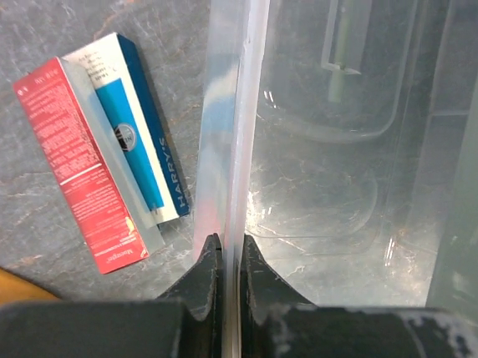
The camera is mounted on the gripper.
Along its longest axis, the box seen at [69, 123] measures 19.1 centimeters.
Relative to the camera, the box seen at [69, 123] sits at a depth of 28.8 centimeters.
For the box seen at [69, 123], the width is 6.3 centimeters.
